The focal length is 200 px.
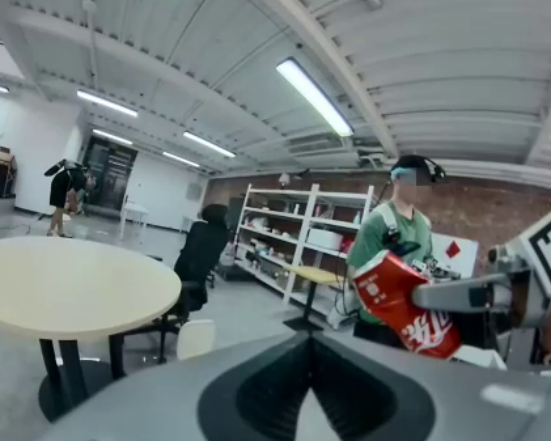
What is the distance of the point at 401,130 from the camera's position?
2214 millimetres

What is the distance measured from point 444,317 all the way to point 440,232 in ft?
9.008

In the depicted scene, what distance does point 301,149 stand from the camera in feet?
11.005

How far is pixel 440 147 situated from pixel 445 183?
539 mm

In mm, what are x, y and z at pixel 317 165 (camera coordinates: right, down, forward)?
(795, -1079, 3724)

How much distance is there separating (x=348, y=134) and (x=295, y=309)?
2467mm

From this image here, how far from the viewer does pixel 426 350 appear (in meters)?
0.149

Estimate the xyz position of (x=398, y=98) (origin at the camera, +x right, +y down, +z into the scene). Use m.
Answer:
(1.289, -1.363, 1.734)

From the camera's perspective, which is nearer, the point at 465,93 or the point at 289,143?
the point at 465,93

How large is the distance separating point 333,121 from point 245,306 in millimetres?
2461

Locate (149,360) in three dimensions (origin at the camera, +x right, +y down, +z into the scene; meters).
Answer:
(-0.900, 0.938, 1.085)

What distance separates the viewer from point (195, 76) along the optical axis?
2339mm

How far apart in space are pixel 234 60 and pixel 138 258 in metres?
2.235

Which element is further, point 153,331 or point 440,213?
point 440,213

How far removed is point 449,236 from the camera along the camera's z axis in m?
1.967

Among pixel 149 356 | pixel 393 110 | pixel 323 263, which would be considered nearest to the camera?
pixel 149 356

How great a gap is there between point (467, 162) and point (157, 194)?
6776 millimetres

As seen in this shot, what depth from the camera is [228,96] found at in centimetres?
270.6

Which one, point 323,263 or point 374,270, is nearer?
point 374,270

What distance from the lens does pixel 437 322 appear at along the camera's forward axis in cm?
15.5

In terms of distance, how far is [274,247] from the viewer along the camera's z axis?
4.167m

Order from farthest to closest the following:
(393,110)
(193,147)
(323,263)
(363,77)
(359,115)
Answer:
(193,147)
(323,263)
(359,115)
(393,110)
(363,77)

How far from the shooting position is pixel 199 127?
13.361ft
